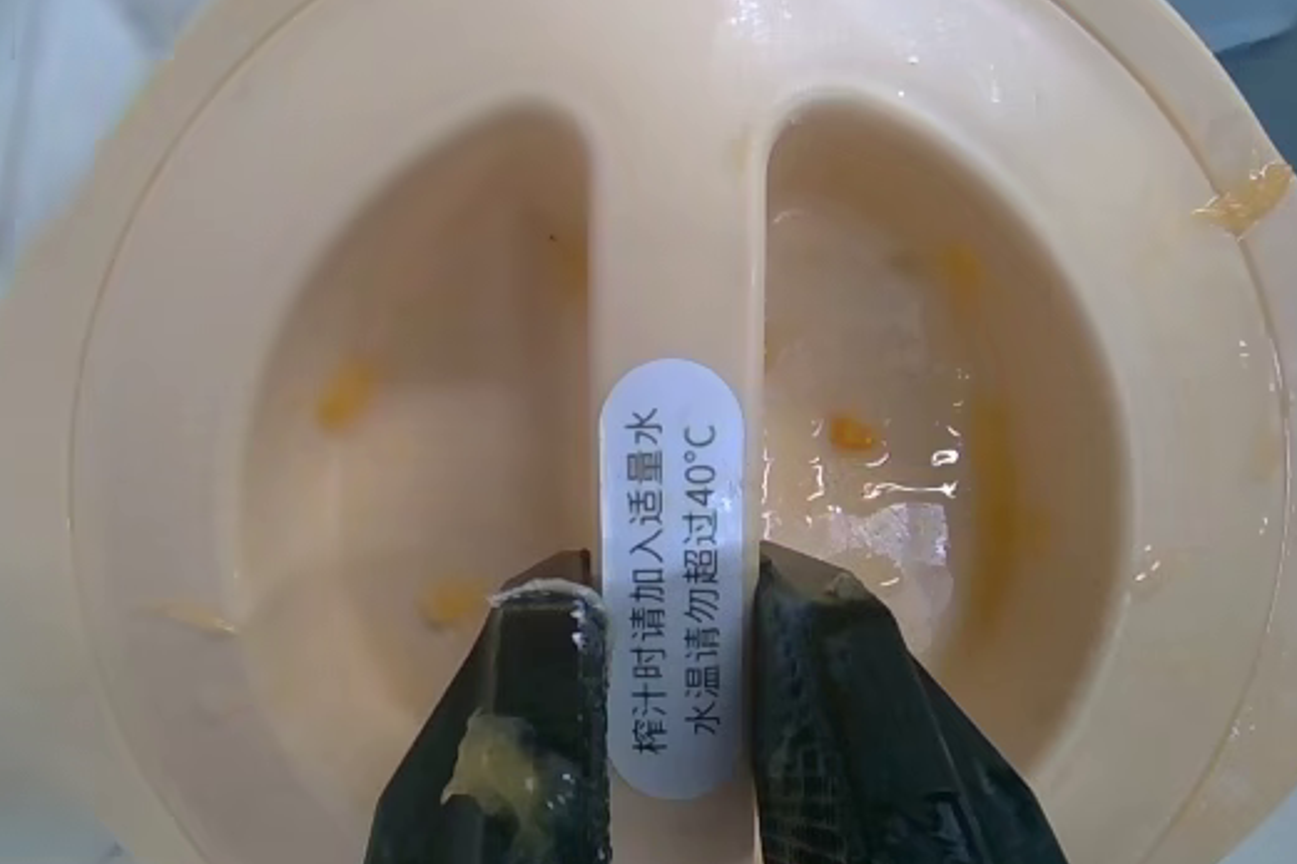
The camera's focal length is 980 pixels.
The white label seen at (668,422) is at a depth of 9 centimetres.
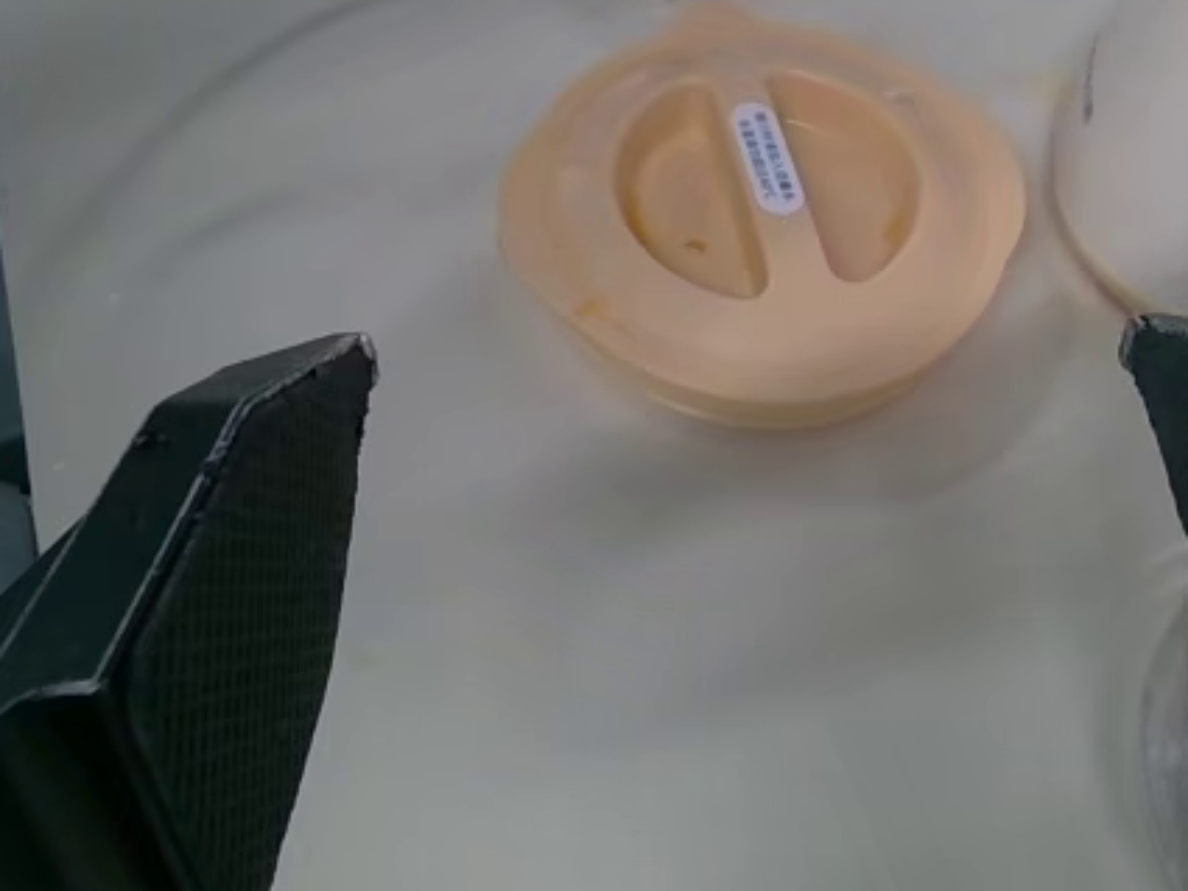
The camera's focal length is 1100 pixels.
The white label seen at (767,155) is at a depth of 29 centimetres.
